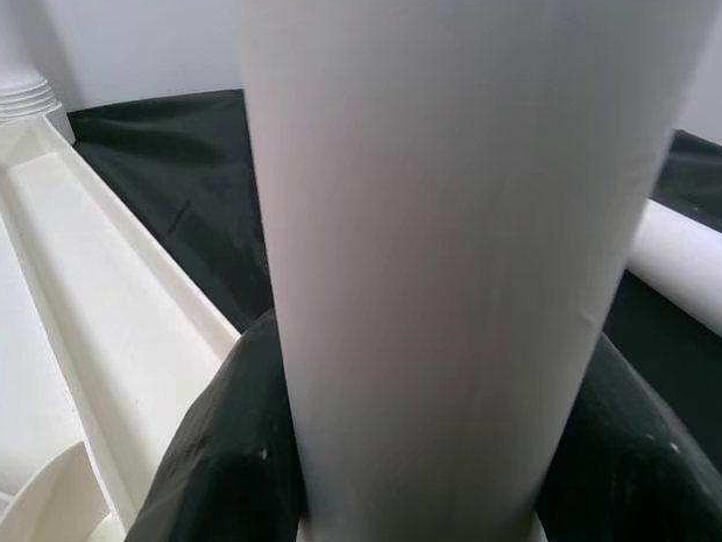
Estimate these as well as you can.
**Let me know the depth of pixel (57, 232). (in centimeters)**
31.9 centimetres

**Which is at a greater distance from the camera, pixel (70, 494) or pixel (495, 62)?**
pixel (70, 494)

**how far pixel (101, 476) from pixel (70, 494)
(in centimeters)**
1.0 centimetres

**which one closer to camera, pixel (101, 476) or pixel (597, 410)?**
pixel (597, 410)

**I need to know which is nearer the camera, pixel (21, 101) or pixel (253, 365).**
pixel (253, 365)

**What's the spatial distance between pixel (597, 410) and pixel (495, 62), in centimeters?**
4.2 centimetres

